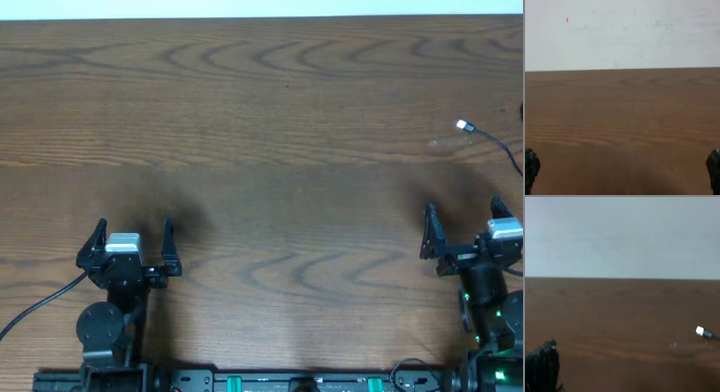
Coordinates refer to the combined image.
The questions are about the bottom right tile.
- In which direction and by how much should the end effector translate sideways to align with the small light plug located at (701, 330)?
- Right 4.8 in
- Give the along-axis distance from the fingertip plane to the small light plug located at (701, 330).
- About 8.9 in
